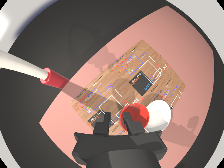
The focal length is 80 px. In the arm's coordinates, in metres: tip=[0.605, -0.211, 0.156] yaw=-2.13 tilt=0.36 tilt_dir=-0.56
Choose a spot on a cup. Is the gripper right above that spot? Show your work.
Cup: at (135, 114)
Where the gripper would land: (114, 108)
Offset right in the picture ≈ 0.083 m
Offset up in the picture ≈ -0.029 m
Picture right, in the arm's axes = (cos(yaw), sin(yaw)) = (cos(-2.13), sin(-2.13)) = (-0.531, -0.848)
Picture up, in the arm's axes = (-sin(yaw), cos(yaw)) = (0.848, -0.531)
Move = offset right × picture right + offset up × picture up = 0.083 × (-0.531, -0.848) + (-0.029) × (0.848, -0.531) = (-0.069, -0.055) m
New position = tip + move = (0.605, -0.211) + (-0.069, -0.055) = (0.536, -0.266) m
Length of the move = √((-0.069)² + (-0.055)²) = 0.088 m
Lined up (within 0.02 m)? 0.088 ≥ 0.02, so no
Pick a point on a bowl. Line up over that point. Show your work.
Bowl: at (158, 116)
Where the gripper would land: (114, 108)
Offset right in the picture ≈ 0.198 m
Offset up in the picture ≈ -0.048 m
Picture right, in the arm's axes = (cos(yaw), sin(yaw)) = (cos(-2.13), sin(-2.13)) = (-0.531, -0.848)
Picture up, in the arm's axes = (-sin(yaw), cos(yaw)) = (0.848, -0.531)
Move = offset right × picture right + offset up × picture up = 0.198 × (-0.531, -0.848) + (-0.048) × (0.848, -0.531) = (-0.146, -0.142) m
New position = tip + move = (0.605, -0.211) + (-0.146, -0.142) = (0.459, -0.353) m
Length of the move = √((-0.146)² + (-0.142)²) = 0.204 m
Lined up before moving (within 0.02 m)? 0.204 ≥ 0.02, so no
